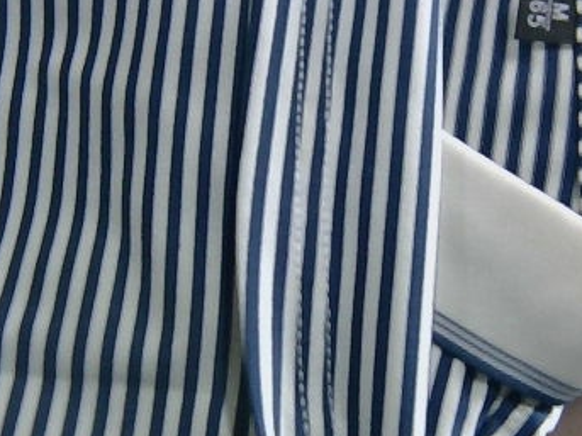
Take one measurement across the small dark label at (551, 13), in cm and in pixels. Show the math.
Actual size ≈ 1.3 cm
Edges: (518, 10), (573, 16)
Apparent size = sqrt((573 - 518)^2 + (16 - 10)^2) = 55 px
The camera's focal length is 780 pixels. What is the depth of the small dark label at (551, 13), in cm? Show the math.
Depth = focal length * actual size / apparent size = 780 * 1.3 / 55 = 18.4 cm
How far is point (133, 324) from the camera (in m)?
0.173
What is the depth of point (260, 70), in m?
0.175
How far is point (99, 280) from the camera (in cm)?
17.6
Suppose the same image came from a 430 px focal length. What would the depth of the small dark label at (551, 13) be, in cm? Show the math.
Depth = focal length * actual size / apparent size = 430 * 1.3 / 55 = 10.2 cm
